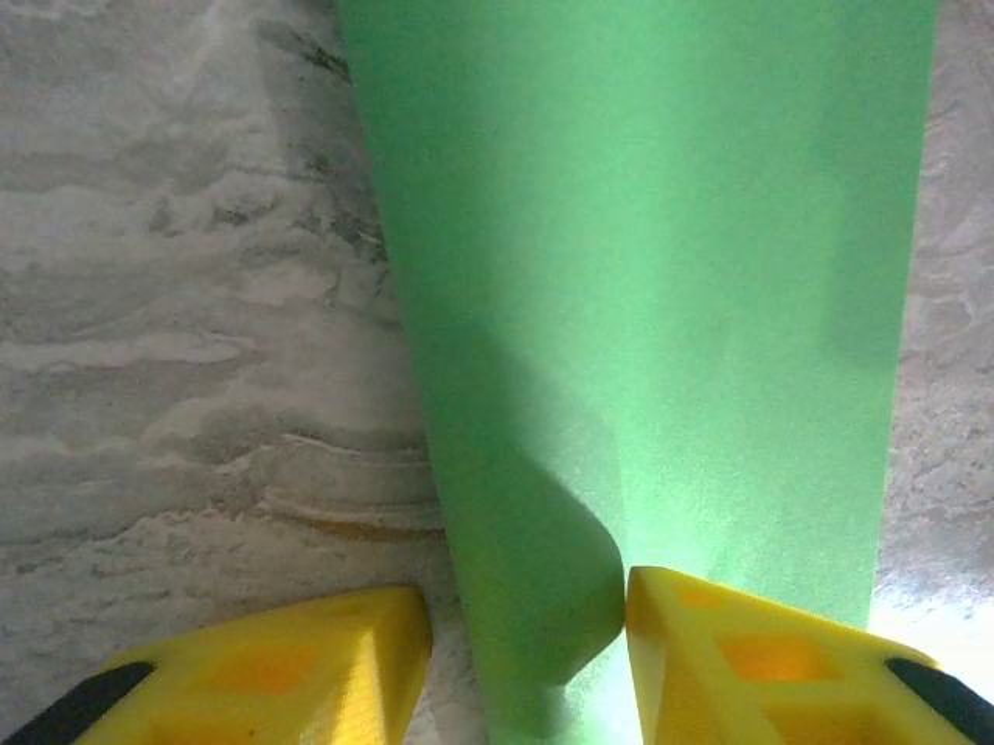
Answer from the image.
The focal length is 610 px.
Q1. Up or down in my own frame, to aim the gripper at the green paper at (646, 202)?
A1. In the end effector's frame, the vertical direction toward the green paper at (646, 202) is up.

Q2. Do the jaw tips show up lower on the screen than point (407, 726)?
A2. No.

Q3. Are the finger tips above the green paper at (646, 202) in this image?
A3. No.

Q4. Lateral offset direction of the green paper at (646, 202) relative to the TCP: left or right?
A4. Horizontally, the green paper at (646, 202) is offset from the gripper to the right.

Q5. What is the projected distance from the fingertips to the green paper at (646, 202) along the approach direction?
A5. The approach-axis offset between the TCP and the green paper at (646, 202) is 1.4 cm.

